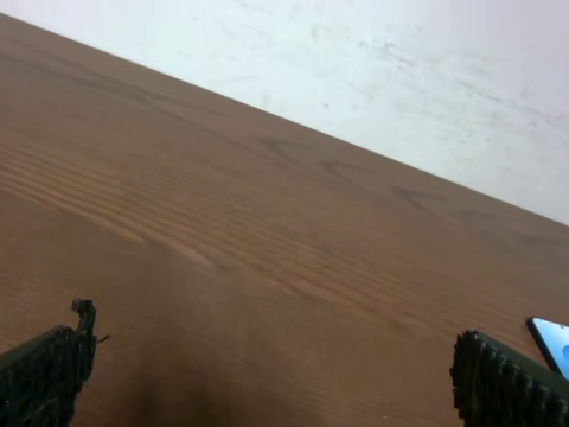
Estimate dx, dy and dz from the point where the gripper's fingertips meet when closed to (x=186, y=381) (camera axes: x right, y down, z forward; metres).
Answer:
(-0.057, 0.071, 0.142)

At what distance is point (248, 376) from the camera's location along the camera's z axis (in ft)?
0.834

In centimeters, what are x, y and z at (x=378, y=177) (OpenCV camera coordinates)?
(13.2, -5.1, 54.9)

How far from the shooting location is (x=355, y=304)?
0.340 meters

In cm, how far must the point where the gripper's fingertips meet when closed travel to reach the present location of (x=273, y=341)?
19.7

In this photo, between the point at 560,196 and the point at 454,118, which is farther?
the point at 560,196

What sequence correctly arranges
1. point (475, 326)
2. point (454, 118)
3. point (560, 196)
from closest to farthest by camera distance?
point (475, 326)
point (454, 118)
point (560, 196)

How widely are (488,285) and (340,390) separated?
0.832 feet

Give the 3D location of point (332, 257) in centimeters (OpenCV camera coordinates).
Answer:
(4.6, 4.3, 37.8)

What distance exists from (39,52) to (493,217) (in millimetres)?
682

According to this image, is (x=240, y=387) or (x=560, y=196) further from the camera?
(x=560, y=196)

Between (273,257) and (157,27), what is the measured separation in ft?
1.319

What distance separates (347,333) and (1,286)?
0.250 meters

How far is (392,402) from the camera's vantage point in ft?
0.905

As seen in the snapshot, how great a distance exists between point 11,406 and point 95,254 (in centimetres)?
23.5

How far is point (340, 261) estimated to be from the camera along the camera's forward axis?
1.245ft

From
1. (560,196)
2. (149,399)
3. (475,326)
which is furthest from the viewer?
(560,196)

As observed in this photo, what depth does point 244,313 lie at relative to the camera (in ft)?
0.960

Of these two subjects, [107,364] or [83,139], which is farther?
[83,139]

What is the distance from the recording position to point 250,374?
0.841ft

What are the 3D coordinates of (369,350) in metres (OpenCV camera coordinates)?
(0.067, 0.108, 0.306)

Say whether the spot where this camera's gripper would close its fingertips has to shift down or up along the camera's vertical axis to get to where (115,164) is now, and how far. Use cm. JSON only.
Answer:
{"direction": "up", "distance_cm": 8.3}

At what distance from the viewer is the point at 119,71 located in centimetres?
53.7

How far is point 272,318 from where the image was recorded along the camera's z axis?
0.297 m

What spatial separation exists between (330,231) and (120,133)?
10.07 inches

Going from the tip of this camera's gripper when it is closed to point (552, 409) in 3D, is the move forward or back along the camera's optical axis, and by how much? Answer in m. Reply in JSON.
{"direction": "back", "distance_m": 0.029}

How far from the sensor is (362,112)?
57.9cm
